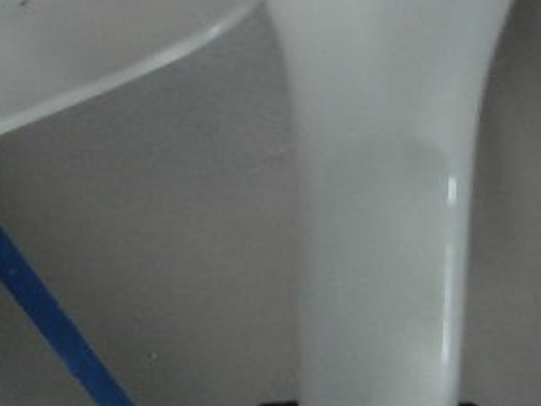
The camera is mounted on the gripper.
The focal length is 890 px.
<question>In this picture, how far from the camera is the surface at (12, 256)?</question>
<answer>241 mm</answer>
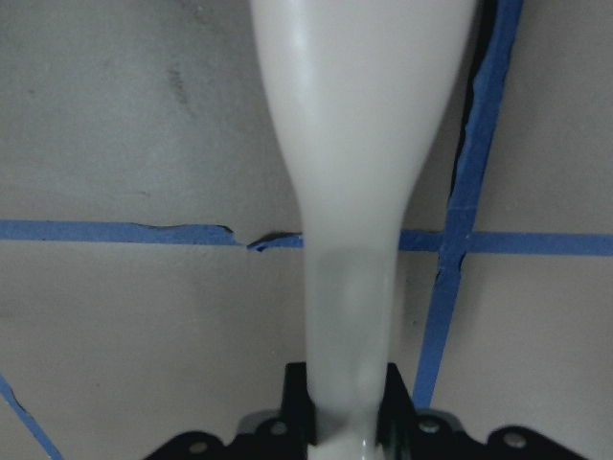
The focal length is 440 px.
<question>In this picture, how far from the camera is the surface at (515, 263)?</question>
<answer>168 mm</answer>
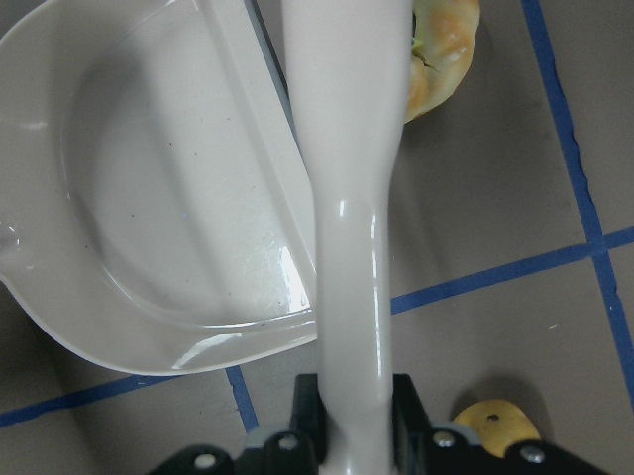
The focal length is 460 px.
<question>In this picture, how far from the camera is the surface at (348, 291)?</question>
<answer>134 mm</answer>
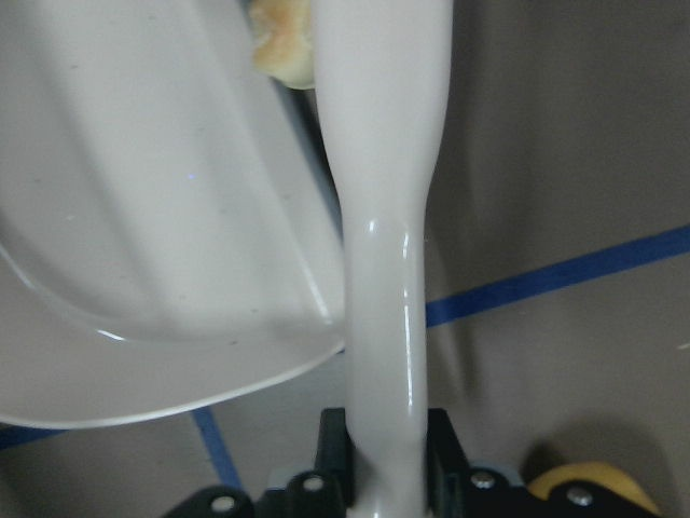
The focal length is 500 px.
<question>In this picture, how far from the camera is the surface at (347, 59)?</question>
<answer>128 mm</answer>
